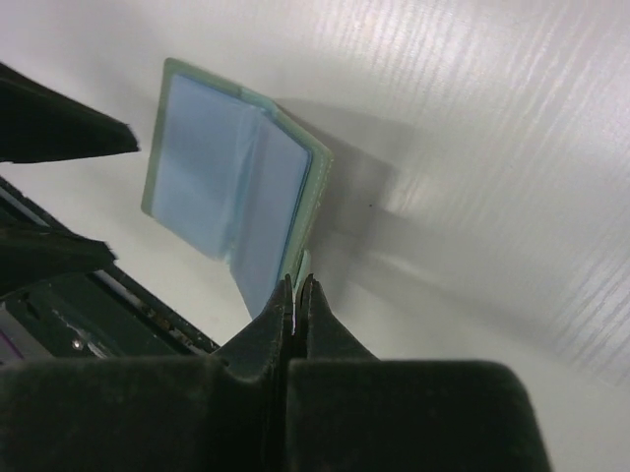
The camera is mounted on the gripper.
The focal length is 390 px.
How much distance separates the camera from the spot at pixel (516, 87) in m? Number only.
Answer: 0.150
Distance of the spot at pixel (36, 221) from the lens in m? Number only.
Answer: 0.356
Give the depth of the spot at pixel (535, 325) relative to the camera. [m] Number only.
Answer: 0.167
